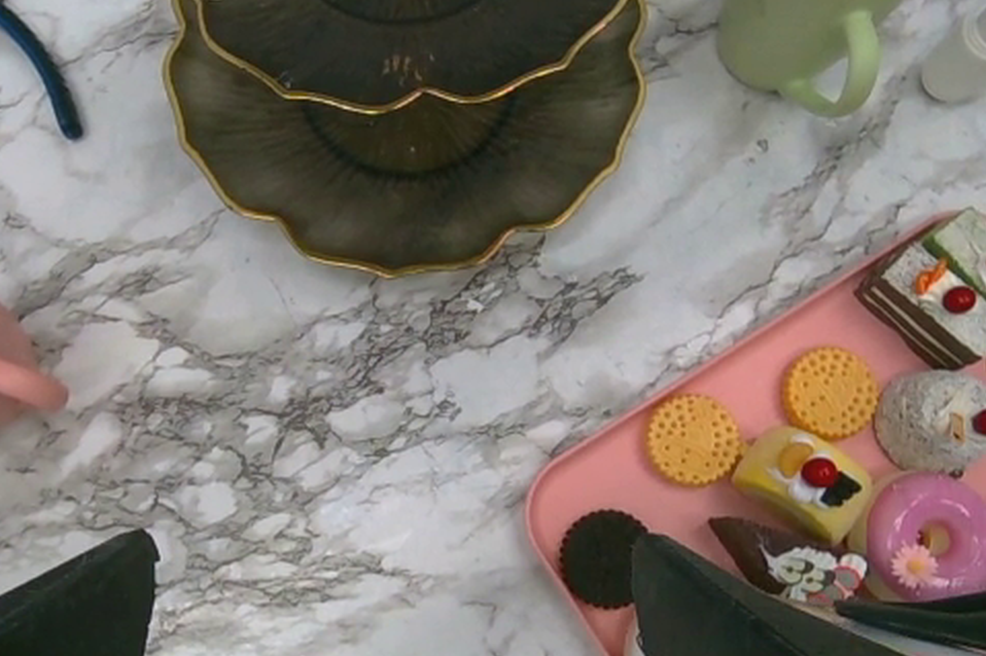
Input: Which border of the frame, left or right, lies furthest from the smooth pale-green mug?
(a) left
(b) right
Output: (a) left
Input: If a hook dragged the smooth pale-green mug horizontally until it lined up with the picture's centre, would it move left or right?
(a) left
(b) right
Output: (a) left
